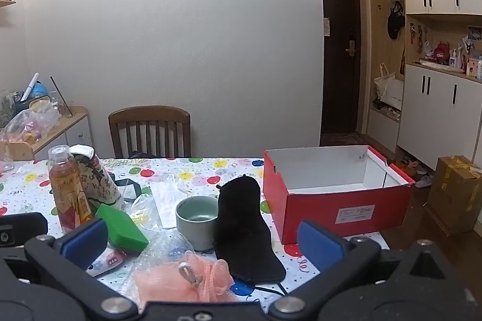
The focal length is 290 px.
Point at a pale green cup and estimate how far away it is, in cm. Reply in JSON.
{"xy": [197, 222], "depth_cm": 45.4}
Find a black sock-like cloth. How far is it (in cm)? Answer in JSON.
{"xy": [243, 230], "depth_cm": 48.7}
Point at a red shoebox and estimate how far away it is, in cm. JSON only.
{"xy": [337, 194], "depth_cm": 44.3}
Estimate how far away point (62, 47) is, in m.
1.332
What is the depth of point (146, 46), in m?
1.346
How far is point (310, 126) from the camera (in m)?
1.490
